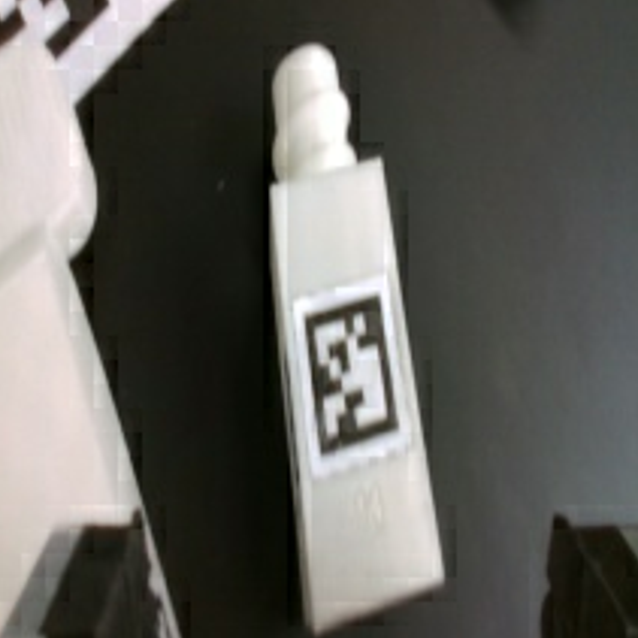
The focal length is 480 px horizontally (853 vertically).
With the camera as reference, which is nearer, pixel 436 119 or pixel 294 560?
pixel 294 560

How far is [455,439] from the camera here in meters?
0.146

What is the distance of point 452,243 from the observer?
15.7 centimetres

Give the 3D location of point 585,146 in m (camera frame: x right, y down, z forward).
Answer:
(0.093, -0.034, 0.168)

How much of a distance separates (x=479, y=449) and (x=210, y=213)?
0.305ft

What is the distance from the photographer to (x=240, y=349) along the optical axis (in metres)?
0.144

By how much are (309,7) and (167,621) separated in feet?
0.393

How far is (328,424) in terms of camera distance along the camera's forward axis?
0.112 m

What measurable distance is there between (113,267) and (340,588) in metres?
0.089

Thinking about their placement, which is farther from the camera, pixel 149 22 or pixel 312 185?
pixel 149 22

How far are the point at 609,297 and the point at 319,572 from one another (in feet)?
0.377

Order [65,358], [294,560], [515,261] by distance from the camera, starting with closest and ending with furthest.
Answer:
[65,358] → [294,560] → [515,261]

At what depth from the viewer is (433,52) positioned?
169 millimetres

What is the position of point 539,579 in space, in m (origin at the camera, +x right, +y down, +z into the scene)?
(0.064, 0.043, 0.141)

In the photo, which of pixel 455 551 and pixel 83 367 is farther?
pixel 455 551

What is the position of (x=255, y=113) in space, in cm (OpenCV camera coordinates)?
(-2.1, -3.9, 15.9)

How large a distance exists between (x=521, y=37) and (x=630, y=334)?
2.70 inches

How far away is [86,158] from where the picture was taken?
135mm

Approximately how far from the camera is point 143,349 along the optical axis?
0.465 ft

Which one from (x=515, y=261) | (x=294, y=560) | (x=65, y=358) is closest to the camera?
(x=65, y=358)

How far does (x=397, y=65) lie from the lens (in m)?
0.167

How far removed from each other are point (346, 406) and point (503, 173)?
0.278 ft

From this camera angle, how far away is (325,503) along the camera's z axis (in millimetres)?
109
